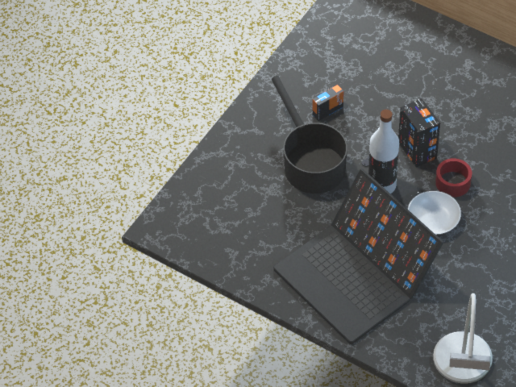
the depth at the pot seen at column 312, row 151? (Unit: meters) Round it. Answer in a sentence. Seen from the camera, the pot seen at column 312, row 151 lies at a depth of 5.1 m.
Quick check: how far is the spot at column 443, row 358 from the pot seen at column 312, row 151? (Unit: meters) Round it. Answer in a sentence. The spot at column 443, row 358 and the pot seen at column 312, row 151 are 0.7 m apart.
Please report the distance between the lens and the bottle seen at column 384, row 153. (Unit: meters) Round it. Answer in a sentence. The bottle seen at column 384, row 153 is at a depth of 4.9 m.
From the camera, how far is the spot at column 174, row 201? (Unit: meters) Round it. Answer in a sentence. From the lens, the spot at column 174, row 201 is about 5.0 m away.
What distance is the spot at column 493, row 106 from the camera at? (Unit: meters) Round it. Answer in a sentence. The z-distance from the camera to the spot at column 493, row 106 is 5.2 m.
